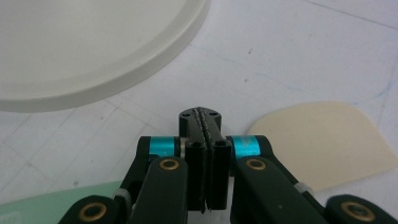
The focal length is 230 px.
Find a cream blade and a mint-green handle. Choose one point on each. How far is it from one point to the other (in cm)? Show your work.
Cream blade: pixel (321, 144), depth ≈ 11.2 cm
Mint-green handle: pixel (15, 221), depth ≈ 10.3 cm
Offset across the image ≈ 14.8 cm
Depth offset = 11.2 - 10.3 = 0.9 cm
Straight-line distance = √(offset across the image² + depth offset²) = √(14.8² + 0.9²) = 14.8 cm
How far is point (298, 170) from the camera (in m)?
0.107
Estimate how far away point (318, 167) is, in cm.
10.7
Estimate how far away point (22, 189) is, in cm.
10.9
